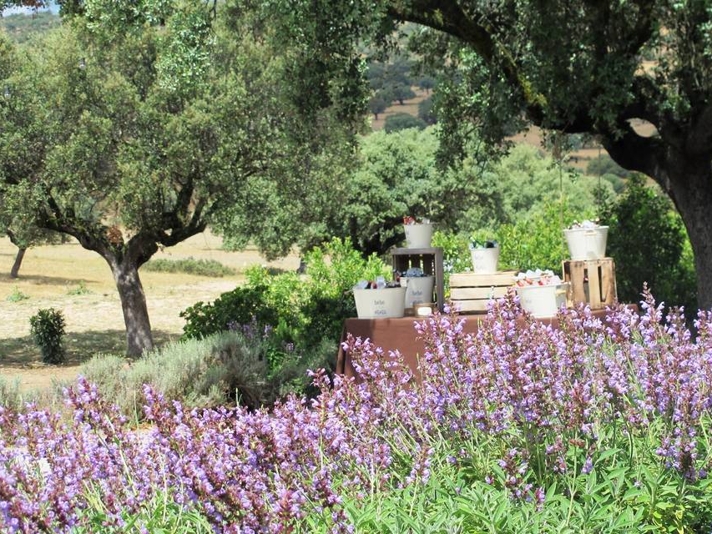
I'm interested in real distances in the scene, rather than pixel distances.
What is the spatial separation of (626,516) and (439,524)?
2.29ft

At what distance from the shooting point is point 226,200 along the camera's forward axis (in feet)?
102

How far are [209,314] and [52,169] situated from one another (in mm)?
7696

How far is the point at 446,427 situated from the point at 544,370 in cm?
57

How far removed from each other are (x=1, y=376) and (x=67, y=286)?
153 ft

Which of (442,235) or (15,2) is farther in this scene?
(442,235)

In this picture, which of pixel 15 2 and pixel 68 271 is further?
pixel 68 271

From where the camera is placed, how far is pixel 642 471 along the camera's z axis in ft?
20.3

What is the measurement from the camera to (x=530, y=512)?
5.96 meters

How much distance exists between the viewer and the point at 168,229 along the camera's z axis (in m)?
32.0

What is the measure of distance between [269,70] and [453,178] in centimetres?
2669

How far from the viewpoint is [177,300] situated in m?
55.1

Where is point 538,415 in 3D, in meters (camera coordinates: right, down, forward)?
(0.65, 0.53, 6.38)

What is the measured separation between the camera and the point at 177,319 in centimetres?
4797

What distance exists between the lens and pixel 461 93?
22.8 meters

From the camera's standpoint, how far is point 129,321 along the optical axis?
3313 cm

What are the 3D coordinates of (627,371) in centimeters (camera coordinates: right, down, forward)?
(114, 44, 762)

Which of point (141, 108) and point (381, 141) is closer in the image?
point (141, 108)

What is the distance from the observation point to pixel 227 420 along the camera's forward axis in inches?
273

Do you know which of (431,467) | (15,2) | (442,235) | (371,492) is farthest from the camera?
(442,235)

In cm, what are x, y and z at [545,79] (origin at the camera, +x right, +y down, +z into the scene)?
(192, -190, 1830)

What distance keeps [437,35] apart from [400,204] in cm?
3224

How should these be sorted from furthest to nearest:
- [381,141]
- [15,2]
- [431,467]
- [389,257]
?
[381,141] → [389,257] → [15,2] → [431,467]
